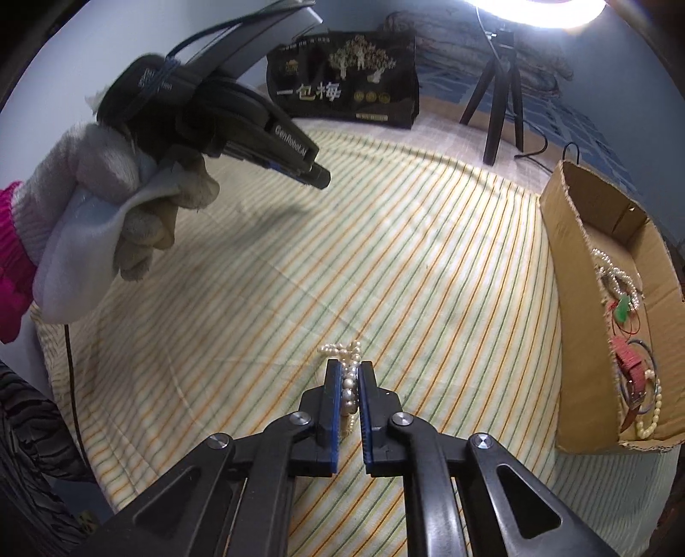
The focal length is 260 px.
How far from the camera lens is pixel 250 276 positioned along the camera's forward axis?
7.75 inches

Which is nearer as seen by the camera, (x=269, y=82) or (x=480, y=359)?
(x=480, y=359)

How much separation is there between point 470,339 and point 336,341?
0.088 meters

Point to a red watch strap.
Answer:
(629, 368)

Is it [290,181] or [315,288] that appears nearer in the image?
[315,288]

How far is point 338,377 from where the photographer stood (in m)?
0.101

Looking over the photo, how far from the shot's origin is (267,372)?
158 millimetres

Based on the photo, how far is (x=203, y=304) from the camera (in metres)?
0.188

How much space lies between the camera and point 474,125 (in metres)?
0.332

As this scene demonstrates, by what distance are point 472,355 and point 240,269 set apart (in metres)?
0.183

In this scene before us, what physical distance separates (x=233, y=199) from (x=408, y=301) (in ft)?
0.678

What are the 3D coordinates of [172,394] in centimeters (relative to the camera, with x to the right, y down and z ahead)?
(-12.5, 7.0, 15.2)

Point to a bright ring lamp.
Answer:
[534, 6]

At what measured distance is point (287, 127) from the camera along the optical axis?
10.8 cm

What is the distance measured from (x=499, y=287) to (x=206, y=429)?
230 millimetres

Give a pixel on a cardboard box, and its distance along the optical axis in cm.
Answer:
(569, 300), 14.4 cm

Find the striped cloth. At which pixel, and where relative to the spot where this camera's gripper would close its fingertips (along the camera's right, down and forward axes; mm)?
(428,279), offset (59, -50, 55)

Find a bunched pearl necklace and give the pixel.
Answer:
[348,377]

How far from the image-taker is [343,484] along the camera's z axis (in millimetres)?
122

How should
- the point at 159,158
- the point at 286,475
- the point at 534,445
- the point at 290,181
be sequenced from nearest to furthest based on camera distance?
the point at 286,475 → the point at 159,158 → the point at 534,445 → the point at 290,181

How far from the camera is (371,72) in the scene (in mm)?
262

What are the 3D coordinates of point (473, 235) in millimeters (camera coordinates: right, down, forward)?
(110, -53, 203)
